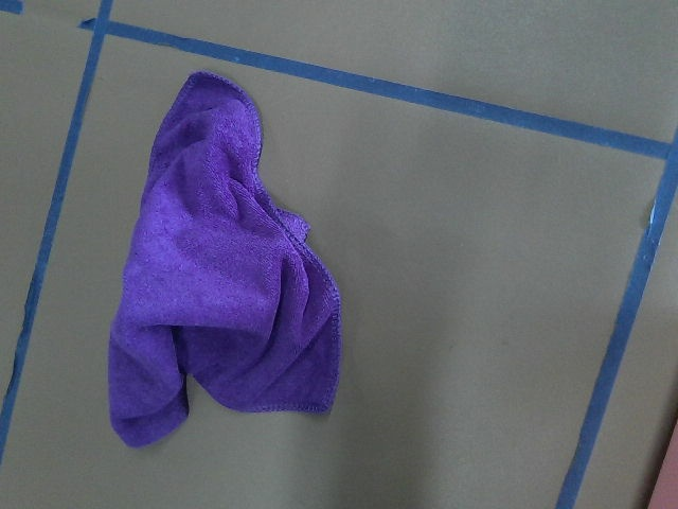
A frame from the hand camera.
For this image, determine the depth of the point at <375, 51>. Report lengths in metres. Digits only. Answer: 0.322
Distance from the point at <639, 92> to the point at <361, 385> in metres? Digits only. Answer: 0.249
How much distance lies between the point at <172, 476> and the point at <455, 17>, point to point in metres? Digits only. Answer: 0.370
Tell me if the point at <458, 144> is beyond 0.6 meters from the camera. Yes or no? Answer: No.
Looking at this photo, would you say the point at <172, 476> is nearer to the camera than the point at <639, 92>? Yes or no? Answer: No.
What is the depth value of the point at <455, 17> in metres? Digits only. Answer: 0.311
